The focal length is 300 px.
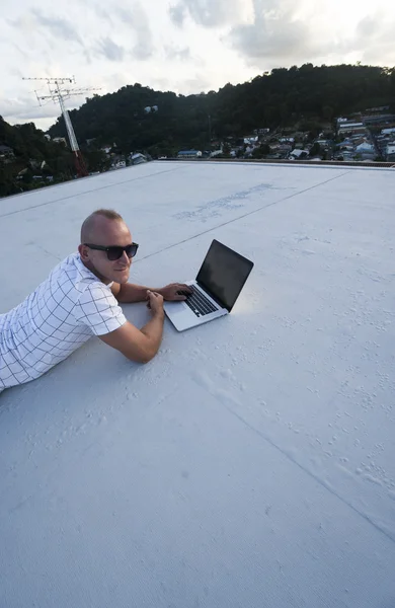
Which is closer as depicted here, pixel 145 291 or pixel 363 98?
pixel 145 291

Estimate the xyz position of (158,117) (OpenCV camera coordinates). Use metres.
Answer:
(-4.63, -22.16, 35.56)

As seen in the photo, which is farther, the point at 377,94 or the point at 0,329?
the point at 377,94

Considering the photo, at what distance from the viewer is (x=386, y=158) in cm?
1711

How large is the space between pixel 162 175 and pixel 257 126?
3667 centimetres

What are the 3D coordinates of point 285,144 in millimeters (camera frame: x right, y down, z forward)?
(8040, -14640, 27516)

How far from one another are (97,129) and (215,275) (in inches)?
1635

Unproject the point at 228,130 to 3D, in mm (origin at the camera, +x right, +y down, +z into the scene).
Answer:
(3545, -19933, 34406)

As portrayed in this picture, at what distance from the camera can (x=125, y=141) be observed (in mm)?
34844

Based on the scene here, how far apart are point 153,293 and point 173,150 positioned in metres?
29.0

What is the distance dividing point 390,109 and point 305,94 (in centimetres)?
926

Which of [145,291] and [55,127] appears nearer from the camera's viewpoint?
[145,291]

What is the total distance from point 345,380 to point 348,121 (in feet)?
122

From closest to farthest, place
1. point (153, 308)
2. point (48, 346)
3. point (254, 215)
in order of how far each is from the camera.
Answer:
1. point (48, 346)
2. point (153, 308)
3. point (254, 215)

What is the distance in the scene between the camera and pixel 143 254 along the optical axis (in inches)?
85.6

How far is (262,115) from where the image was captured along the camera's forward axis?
1378 inches

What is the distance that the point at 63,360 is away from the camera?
1.29 m

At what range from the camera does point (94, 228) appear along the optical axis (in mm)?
1082

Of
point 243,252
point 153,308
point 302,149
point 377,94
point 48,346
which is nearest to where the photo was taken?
point 48,346

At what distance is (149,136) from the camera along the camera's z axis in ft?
110

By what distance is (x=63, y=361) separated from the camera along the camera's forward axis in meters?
1.30

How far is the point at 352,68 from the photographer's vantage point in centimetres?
3225

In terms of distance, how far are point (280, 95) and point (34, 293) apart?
1622 inches
